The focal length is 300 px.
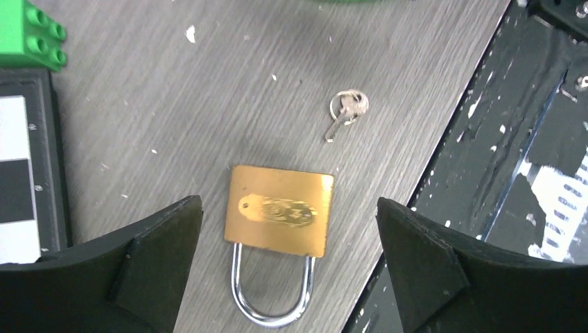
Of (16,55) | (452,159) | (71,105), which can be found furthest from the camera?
(452,159)

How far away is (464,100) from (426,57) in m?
0.043

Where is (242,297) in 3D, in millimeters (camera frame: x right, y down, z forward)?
(-35, 88, 201)

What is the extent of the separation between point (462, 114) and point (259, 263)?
0.184m

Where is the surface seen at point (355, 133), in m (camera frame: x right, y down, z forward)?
(0.044, -0.024, 0.213)

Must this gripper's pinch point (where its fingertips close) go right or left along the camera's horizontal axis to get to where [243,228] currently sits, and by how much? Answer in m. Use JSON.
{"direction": "left", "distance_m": 0.028}

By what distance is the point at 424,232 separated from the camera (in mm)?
97

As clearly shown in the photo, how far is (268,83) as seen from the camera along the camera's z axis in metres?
0.207

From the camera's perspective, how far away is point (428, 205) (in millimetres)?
218

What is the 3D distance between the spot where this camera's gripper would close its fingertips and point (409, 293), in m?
0.067

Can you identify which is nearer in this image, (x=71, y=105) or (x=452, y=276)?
(x=452, y=276)

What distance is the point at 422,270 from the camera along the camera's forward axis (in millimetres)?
98

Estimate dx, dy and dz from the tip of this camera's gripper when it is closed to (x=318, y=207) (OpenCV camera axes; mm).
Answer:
(18, 6, 32)

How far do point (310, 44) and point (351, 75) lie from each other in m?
0.037

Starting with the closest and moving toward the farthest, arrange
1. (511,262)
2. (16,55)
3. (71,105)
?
(511,262)
(16,55)
(71,105)

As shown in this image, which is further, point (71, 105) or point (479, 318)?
point (71, 105)

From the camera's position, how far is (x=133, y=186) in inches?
7.68

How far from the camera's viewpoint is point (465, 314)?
74mm

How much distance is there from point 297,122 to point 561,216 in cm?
21.4

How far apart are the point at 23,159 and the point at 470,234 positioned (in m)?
0.295

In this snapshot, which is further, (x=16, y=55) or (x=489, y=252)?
(x=16, y=55)

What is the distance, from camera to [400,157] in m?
0.217

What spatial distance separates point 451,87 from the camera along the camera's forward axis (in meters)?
0.223

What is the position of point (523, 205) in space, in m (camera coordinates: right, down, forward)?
(0.173, 0.029, 0.224)

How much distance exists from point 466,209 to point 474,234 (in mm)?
20

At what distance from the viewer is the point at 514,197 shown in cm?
22.3

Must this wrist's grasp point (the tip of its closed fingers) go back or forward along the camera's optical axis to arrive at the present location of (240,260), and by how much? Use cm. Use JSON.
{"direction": "forward", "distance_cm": 5.2}
